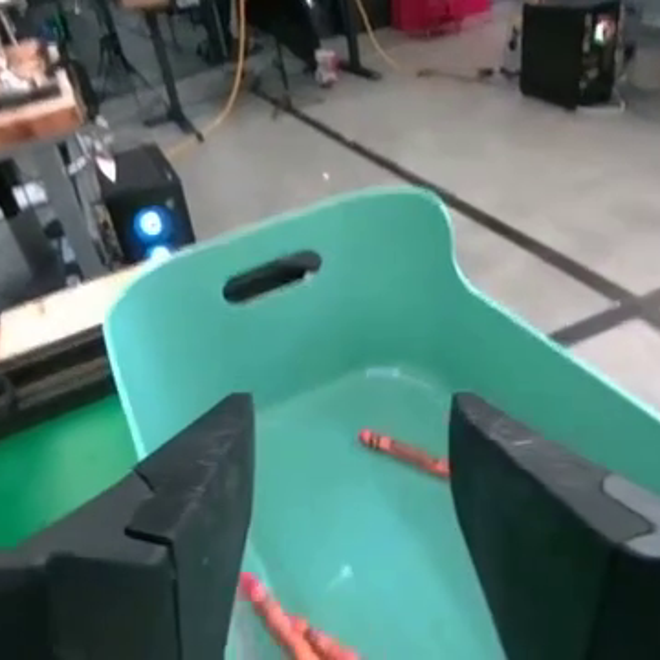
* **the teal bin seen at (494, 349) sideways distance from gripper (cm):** 9 to the right
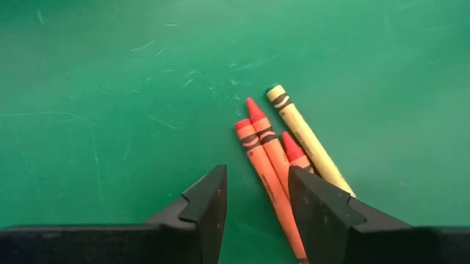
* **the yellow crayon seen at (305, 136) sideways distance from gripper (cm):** 2 to the right
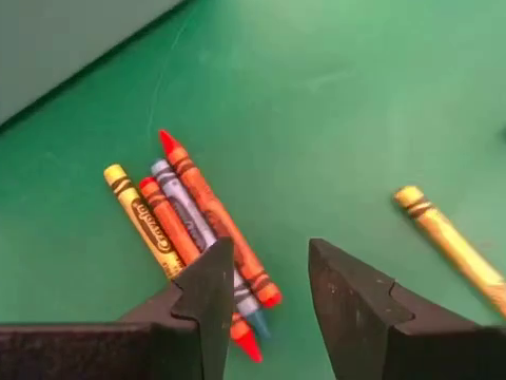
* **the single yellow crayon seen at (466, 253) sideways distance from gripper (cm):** 8 to the right
